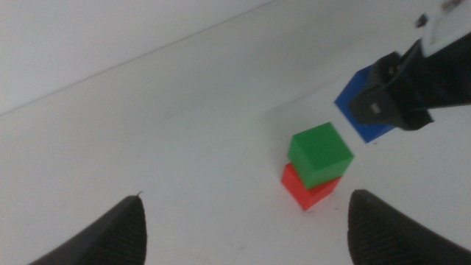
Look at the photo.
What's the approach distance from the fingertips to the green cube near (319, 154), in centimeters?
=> Roughly 23.6cm ahead of the tips.
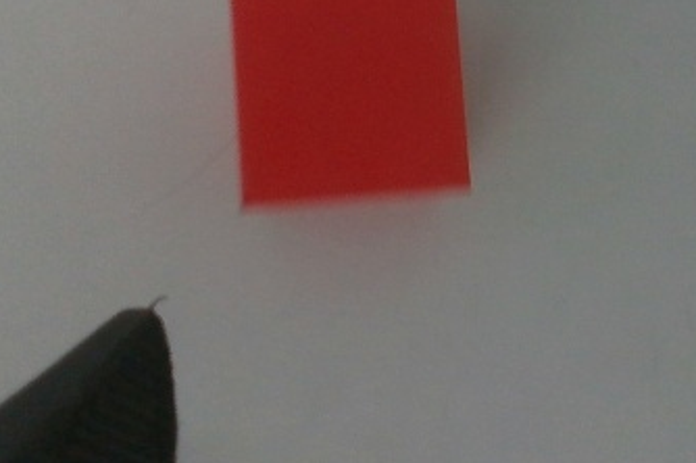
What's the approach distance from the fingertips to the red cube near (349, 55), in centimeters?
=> Roughly 9.5cm ahead of the tips.
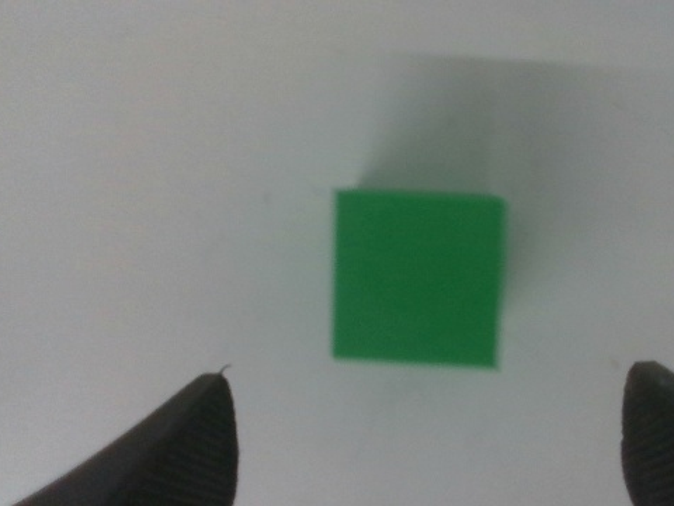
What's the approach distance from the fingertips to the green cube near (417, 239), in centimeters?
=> Roughly 7.1cm ahead of the tips.
